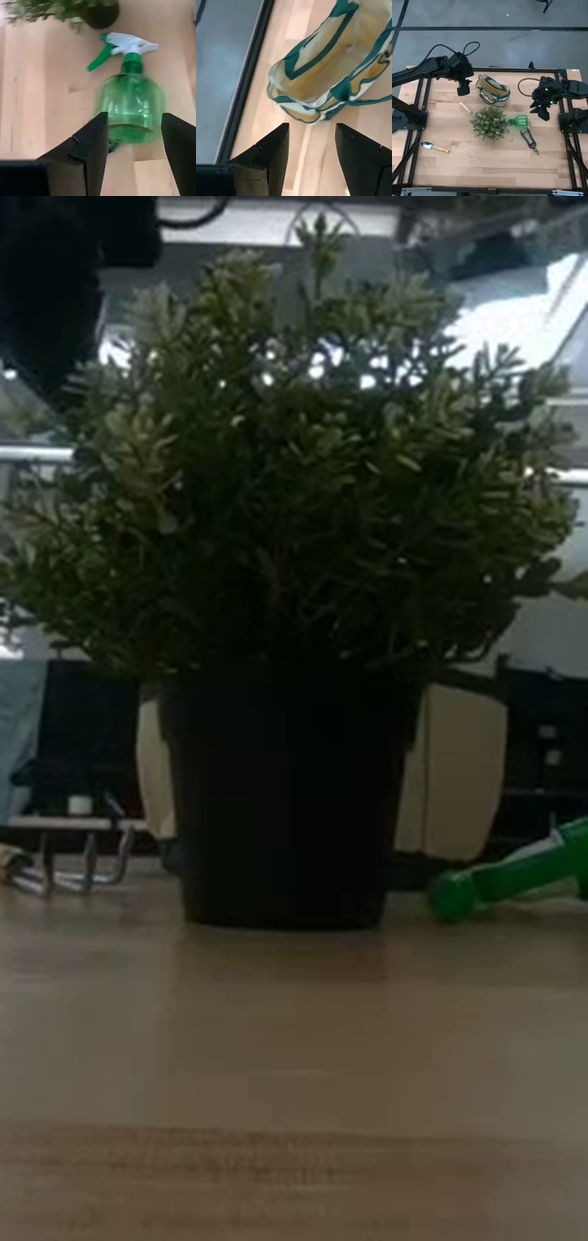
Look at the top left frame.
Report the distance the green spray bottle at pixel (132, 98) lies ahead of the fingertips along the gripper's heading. Close to 87 mm.
